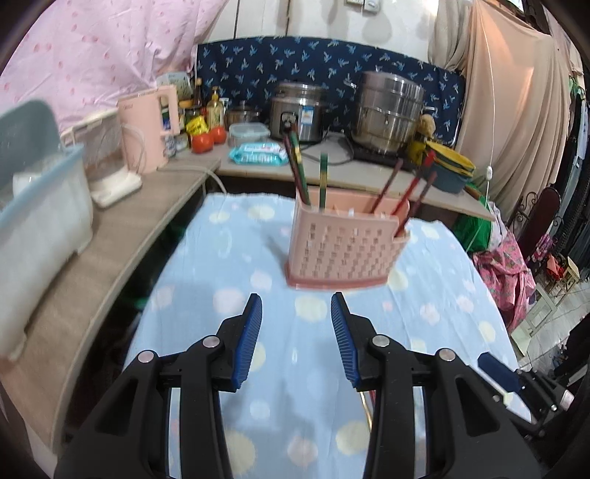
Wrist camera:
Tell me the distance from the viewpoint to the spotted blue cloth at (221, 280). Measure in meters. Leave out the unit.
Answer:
0.35
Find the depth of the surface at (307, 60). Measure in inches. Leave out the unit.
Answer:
34
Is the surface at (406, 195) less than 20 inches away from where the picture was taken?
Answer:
yes
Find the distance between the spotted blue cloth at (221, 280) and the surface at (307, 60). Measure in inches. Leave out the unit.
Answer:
43
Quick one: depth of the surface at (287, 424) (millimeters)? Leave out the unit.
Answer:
198
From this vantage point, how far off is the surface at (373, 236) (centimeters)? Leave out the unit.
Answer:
30
